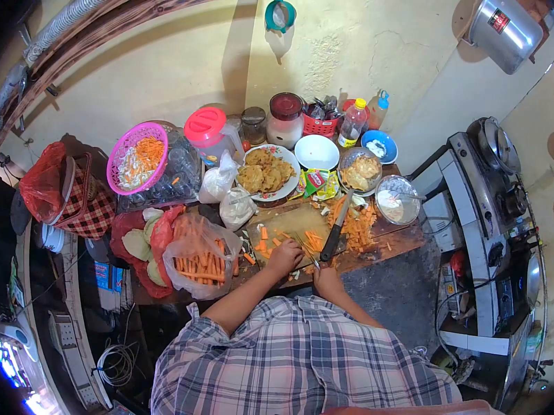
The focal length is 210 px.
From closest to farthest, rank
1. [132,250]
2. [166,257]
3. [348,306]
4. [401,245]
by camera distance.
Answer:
[348,306] → [166,257] → [132,250] → [401,245]

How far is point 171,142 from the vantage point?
0.664m

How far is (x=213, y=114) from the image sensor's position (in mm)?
555

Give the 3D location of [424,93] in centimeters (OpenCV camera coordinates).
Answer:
(65.5, -51.4, 68.7)

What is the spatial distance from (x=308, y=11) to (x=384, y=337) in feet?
2.365

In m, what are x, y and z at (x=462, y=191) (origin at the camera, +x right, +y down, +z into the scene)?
(1.196, -0.099, 0.989)

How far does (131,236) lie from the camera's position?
0.612m

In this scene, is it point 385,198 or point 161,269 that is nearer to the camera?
point 161,269

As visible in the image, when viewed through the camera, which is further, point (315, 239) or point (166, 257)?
point (315, 239)

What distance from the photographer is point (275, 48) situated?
489 millimetres

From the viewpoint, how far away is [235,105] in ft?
2.239

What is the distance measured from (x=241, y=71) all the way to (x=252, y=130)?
22.9 cm

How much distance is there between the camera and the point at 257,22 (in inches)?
15.58

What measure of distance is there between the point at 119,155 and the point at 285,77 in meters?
0.662

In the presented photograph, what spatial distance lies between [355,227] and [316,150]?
0.321 metres

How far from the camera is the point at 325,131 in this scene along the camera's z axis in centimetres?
75.9

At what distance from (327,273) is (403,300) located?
1.269 m

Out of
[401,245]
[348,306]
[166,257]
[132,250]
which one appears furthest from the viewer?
[401,245]

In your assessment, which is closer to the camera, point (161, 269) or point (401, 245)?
point (161, 269)

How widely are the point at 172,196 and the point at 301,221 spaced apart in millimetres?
485

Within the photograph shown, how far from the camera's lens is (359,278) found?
4.550 ft

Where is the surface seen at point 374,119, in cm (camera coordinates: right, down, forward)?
(37.8, -34.6, 72.6)

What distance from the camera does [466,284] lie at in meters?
1.017
